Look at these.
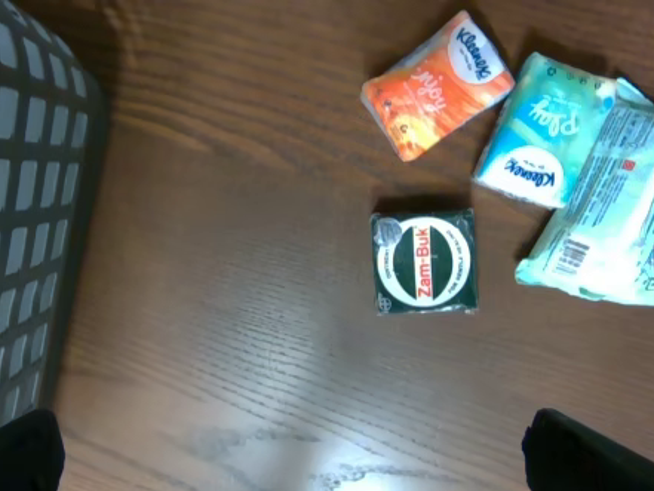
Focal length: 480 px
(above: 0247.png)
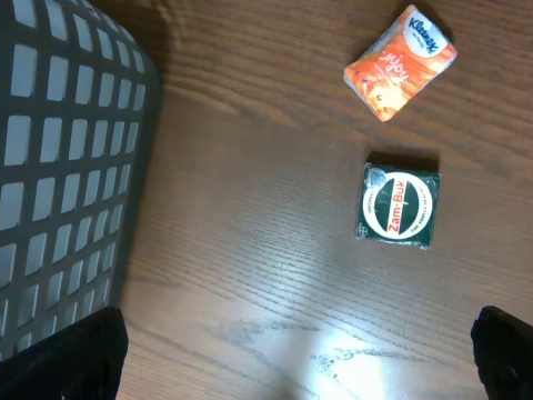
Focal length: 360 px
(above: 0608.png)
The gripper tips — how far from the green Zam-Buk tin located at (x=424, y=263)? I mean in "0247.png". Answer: 21.9 centimeters
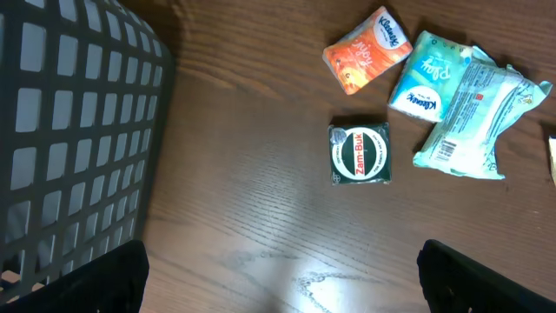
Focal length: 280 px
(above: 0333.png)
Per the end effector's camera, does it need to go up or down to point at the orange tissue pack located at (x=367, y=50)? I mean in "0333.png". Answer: up
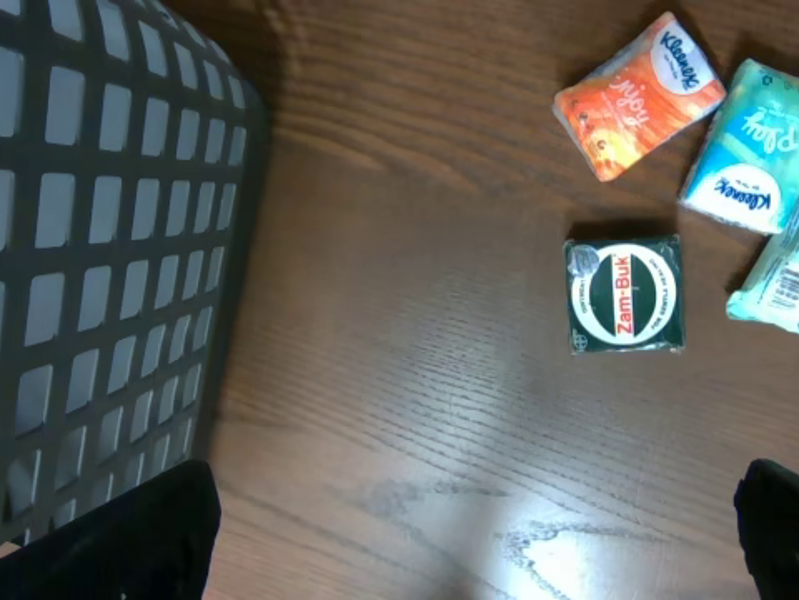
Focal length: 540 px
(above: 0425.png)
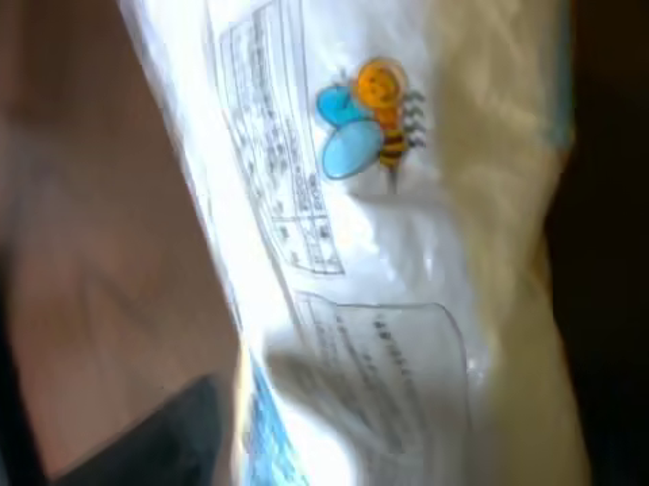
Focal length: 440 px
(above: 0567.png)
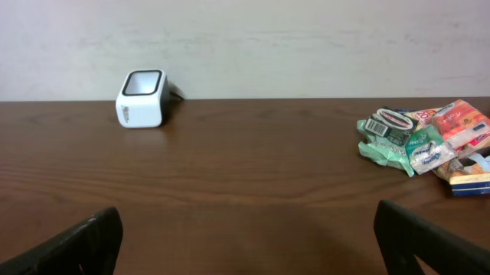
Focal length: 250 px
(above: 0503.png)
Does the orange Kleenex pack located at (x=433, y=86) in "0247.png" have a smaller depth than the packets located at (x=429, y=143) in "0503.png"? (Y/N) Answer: Y
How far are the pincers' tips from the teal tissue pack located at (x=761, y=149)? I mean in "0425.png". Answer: 25.0 centimeters
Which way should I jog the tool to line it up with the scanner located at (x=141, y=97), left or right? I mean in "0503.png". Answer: left
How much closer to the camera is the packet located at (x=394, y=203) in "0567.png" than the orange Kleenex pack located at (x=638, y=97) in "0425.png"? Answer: 20.5 centimeters
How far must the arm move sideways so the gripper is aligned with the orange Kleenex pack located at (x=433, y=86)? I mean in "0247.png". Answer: right 8.1 centimeters
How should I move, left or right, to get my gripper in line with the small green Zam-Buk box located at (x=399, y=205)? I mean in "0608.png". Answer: right
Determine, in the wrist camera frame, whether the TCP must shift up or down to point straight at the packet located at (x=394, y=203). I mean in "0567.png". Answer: up
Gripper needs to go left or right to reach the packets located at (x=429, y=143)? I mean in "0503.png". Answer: right
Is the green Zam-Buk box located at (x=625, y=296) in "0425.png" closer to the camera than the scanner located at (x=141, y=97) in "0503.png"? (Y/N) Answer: Y
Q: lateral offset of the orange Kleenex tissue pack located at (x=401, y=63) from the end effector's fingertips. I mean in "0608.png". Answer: right 8.0 centimeters
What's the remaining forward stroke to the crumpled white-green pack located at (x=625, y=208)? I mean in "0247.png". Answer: 17.6 centimeters
